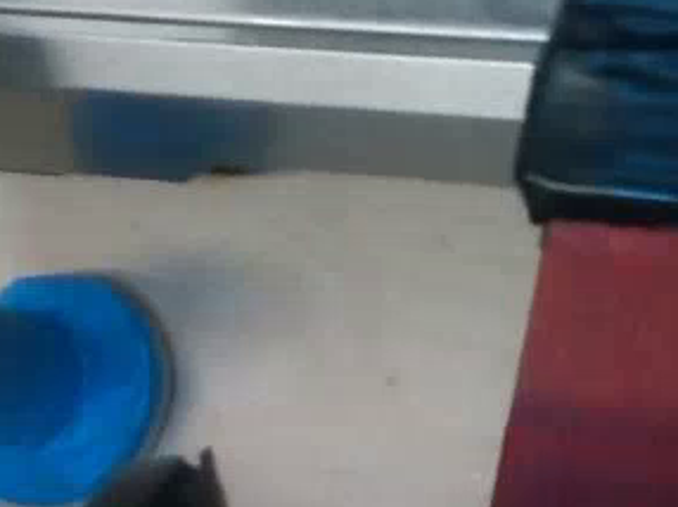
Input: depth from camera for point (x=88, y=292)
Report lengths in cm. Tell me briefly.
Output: I'd say 33 cm.
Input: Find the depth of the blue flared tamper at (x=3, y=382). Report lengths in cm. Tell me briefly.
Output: Its depth is about 29 cm.
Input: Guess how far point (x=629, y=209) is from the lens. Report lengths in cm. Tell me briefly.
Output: It's about 14 cm away.
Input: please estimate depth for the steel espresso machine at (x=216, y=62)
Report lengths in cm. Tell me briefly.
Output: About 29 cm.
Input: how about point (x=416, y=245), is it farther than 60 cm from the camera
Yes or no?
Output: No.
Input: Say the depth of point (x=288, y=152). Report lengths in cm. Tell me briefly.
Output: Looks like 30 cm.
